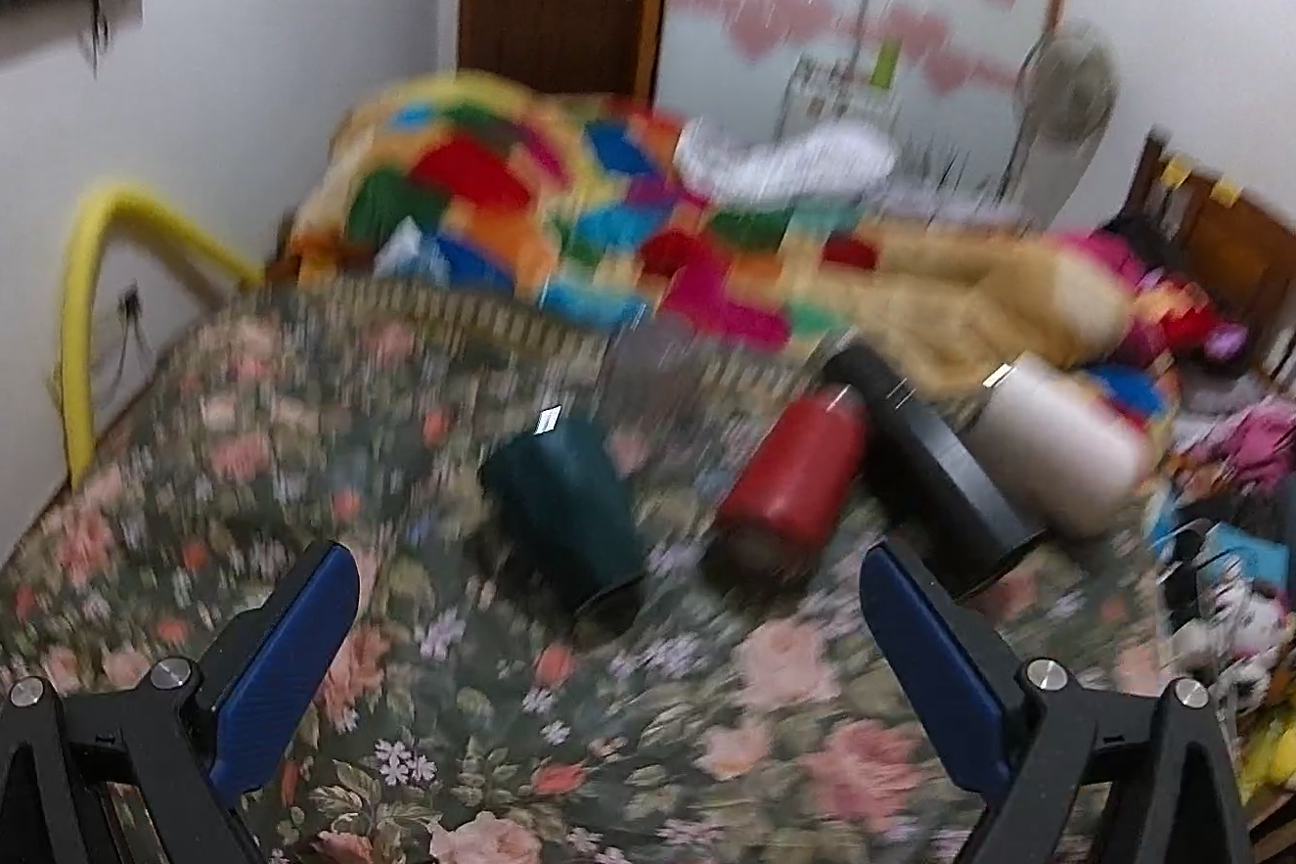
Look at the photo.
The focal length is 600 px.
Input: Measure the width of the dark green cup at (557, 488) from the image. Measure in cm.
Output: 6.5 centimetres
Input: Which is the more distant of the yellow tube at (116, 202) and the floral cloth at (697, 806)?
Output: the yellow tube
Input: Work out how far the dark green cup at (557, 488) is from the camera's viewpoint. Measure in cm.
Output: 28.4 centimetres
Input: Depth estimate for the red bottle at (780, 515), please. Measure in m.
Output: 0.284 metres
